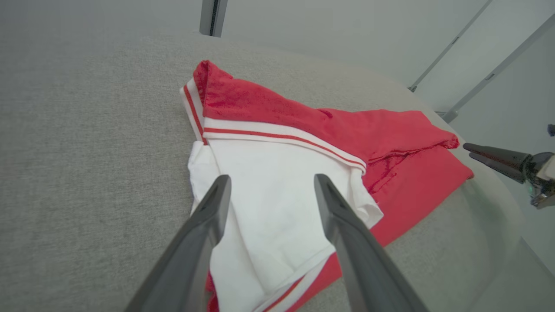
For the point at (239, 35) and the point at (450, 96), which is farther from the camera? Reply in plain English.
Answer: Comparing the point at (450, 96) and the point at (239, 35), the more distant object is the point at (450, 96).
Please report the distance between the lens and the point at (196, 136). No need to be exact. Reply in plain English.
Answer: In camera coordinates, the point at (196, 136) has a depth of 183 millimeters.
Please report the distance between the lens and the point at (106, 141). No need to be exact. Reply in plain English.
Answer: The image puts the point at (106, 141) at a depth of 153 millimeters.
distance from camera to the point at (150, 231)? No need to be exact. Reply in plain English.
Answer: Relative to the camera, the point at (150, 231) sits at a depth of 132 millimeters.
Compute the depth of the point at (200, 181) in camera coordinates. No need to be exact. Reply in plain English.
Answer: The image puts the point at (200, 181) at a depth of 150 millimeters.
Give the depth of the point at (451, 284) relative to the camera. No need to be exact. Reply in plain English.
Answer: The depth of the point at (451, 284) is 215 millimeters.
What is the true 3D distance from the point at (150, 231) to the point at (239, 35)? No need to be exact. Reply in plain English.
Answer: Going straight from the point at (150, 231) to the point at (239, 35) covers 661 millimeters.
